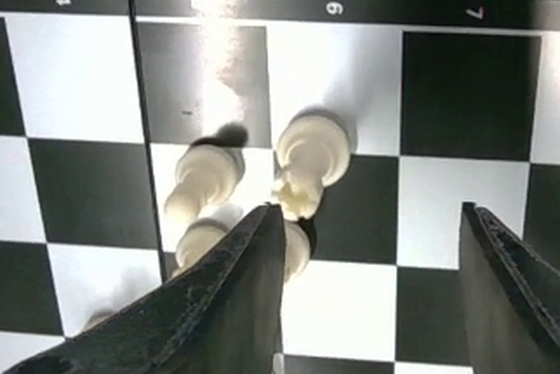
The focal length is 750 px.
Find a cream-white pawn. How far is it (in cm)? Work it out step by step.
Location: (313, 148)
Endpoints: (277, 144), (331, 183)
Span in pixels = √((331 - 277)² + (183 - 144)²) = 67 px
Actual span ≈ 1.6 cm
Depth = focal length · actual span / span in pixels = 750 · 1.6 / 67 = 17.9 cm
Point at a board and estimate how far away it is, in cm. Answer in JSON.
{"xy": [527, 79], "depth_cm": 17.3}
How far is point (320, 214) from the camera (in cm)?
19.2
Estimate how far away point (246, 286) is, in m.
0.10
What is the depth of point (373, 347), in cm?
20.7
